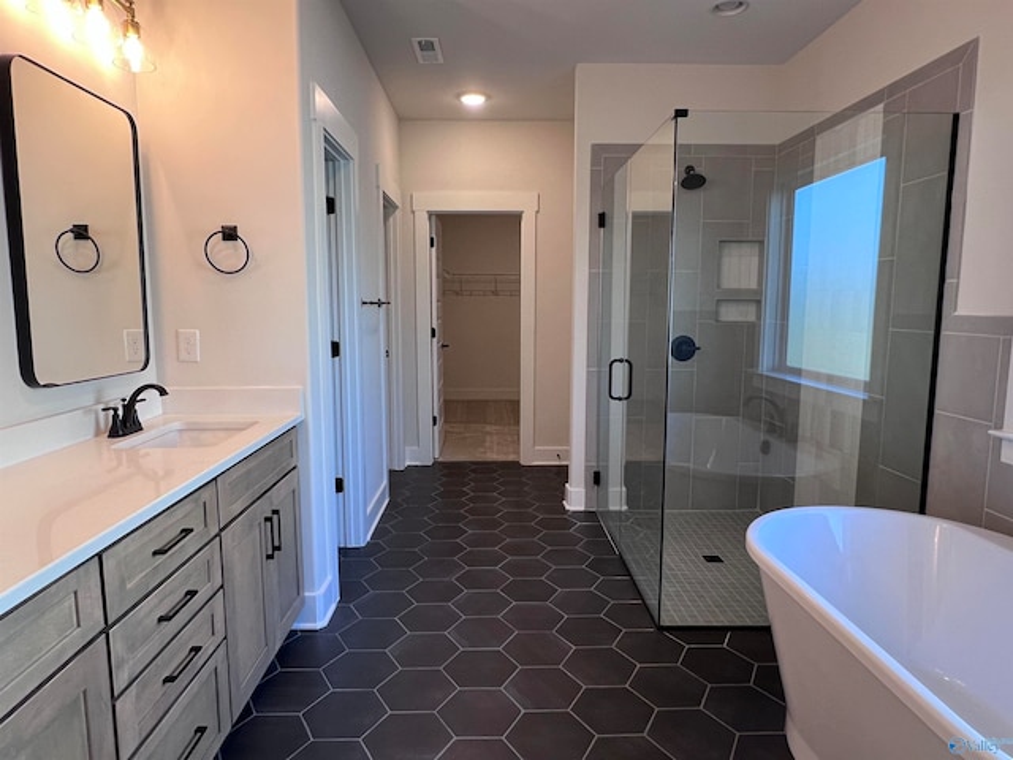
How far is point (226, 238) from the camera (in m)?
2.256
